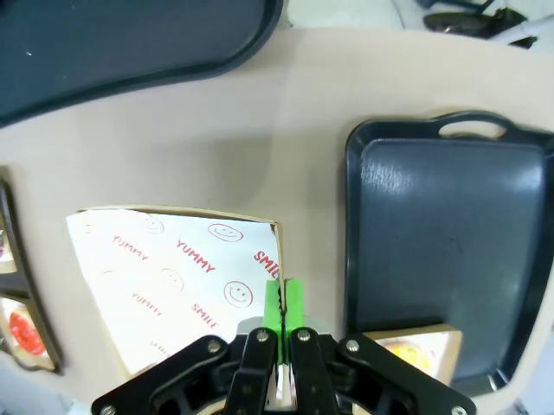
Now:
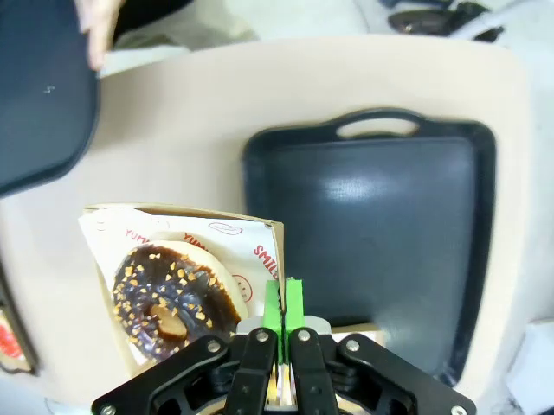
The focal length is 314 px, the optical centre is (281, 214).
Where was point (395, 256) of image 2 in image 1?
[472, 258]
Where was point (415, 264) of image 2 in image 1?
[488, 266]
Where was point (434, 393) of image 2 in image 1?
on the gripper
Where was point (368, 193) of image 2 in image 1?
[456, 194]
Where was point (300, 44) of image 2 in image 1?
[401, 37]
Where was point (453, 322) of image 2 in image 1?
[510, 323]
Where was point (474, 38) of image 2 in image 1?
[511, 44]
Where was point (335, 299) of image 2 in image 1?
[413, 300]
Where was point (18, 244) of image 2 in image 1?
[49, 232]
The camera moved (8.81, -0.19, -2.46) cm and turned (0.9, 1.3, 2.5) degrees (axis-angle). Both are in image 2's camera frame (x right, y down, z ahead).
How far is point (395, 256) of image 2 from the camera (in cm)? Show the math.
In image 1: (472, 258)
Lens distortion: too large to triangulate
Depth ≈ 35.1 cm
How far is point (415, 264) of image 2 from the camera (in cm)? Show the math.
In image 1: (488, 266)
Lens distortion: too large to triangulate
Depth ≈ 35.2 cm
